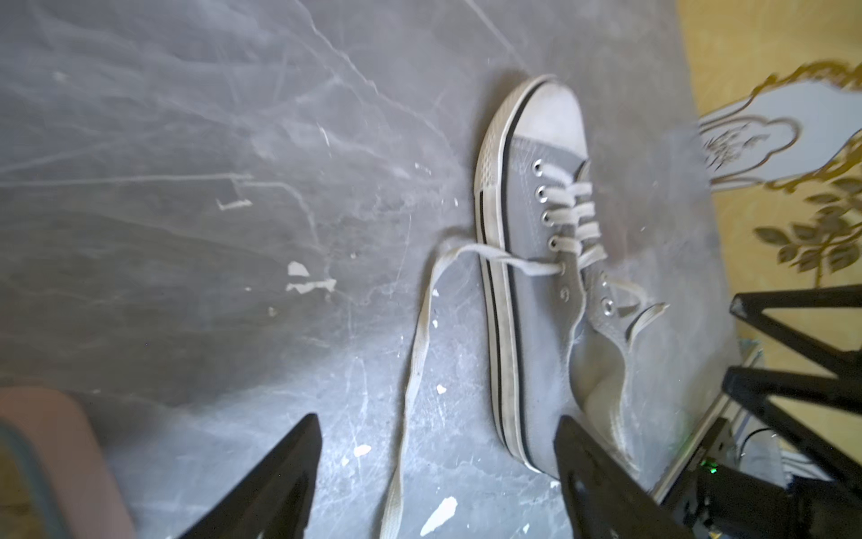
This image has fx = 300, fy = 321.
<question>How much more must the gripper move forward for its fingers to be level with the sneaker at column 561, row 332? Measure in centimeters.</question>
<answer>9.4</answer>
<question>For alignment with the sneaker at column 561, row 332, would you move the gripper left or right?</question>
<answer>right</answer>
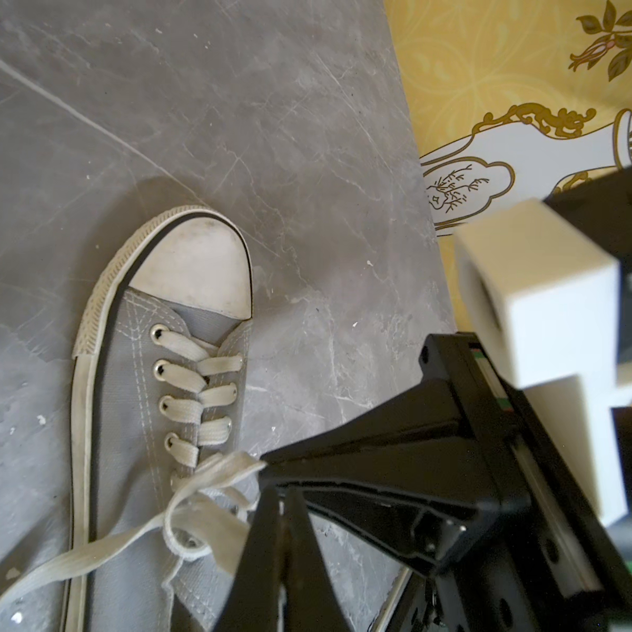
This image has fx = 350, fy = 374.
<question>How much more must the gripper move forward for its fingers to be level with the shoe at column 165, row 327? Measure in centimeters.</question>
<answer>8.2</answer>
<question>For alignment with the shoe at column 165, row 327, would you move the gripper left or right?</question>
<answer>left</answer>
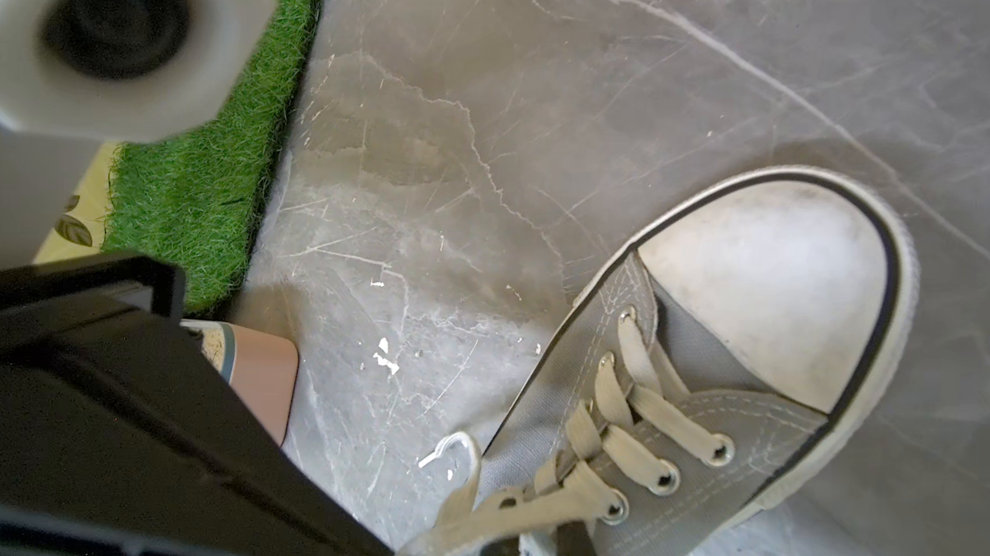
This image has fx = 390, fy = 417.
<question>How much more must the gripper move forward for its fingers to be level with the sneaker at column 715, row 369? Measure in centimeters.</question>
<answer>3.0</answer>
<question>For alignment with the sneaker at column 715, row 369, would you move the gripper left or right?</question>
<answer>right</answer>
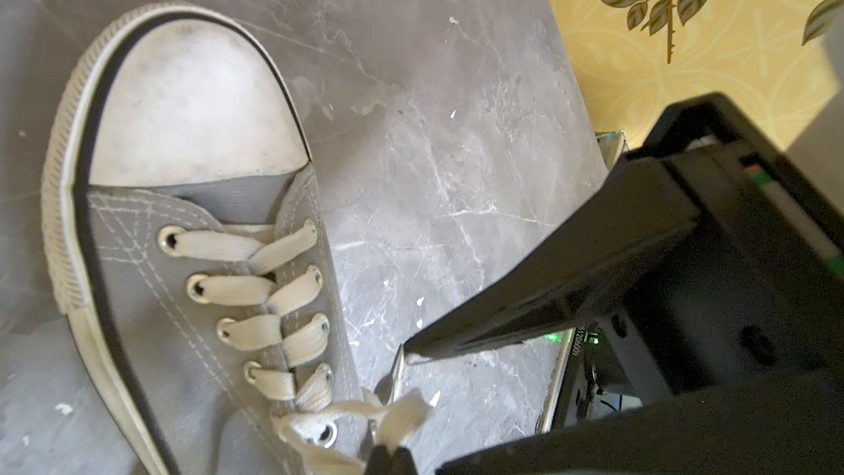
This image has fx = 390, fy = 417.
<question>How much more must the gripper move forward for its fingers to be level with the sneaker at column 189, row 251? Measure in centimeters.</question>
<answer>4.2</answer>
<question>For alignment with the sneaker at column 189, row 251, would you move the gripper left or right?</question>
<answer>left</answer>
